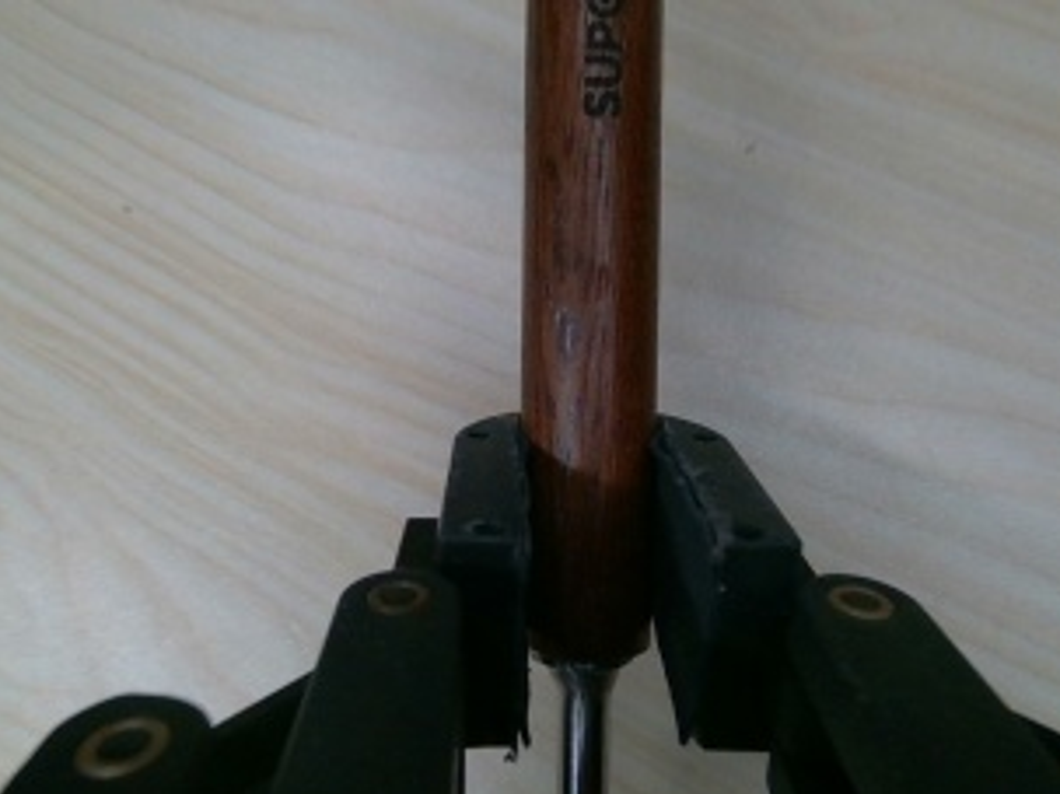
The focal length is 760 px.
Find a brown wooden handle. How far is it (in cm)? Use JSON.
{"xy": [589, 295], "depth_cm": 8.7}
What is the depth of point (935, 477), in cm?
13.5
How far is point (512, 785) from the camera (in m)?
0.135
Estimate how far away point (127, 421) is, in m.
0.156
